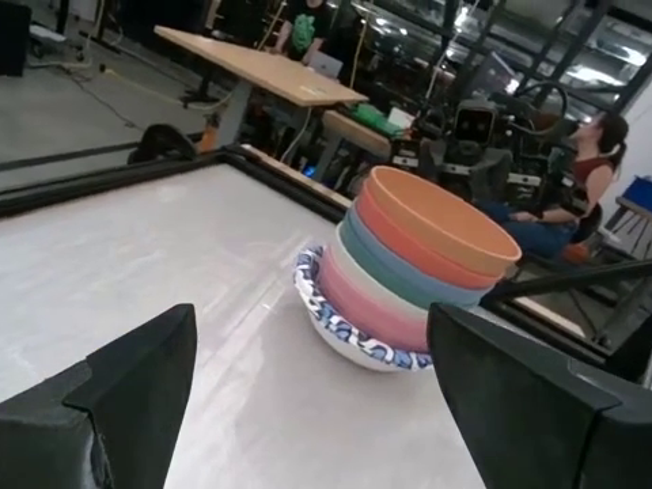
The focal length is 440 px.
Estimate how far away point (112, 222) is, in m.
0.494
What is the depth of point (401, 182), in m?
0.464
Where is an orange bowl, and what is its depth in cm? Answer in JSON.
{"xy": [459, 218], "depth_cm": 45.4}
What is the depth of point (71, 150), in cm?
275.6
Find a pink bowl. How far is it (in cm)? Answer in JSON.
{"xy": [398, 330], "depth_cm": 40.0}
